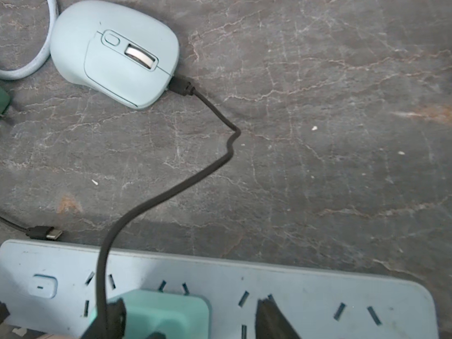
how much further does the gripper need to advance to be level with the light blue wireless mouse
I need it in centimetres. Round it.
12 cm
How far is the light blue wireless mouse displaced vertically from the end effector's aim, in the end effector frame, in centimetres? Round it.
Up by 6 cm
fingers to the blue power strip how far
I need it in centimetres. Round it.
7 cm
Estimate how far the light blue wireless mouse sits to the left or right of the gripper tips. I need it in centimetres. Round it.
Left by 5 cm
Tell me how far into the scene the teal adapter sits, measured from the camera. I need it in centimetres. Round it.
10 cm
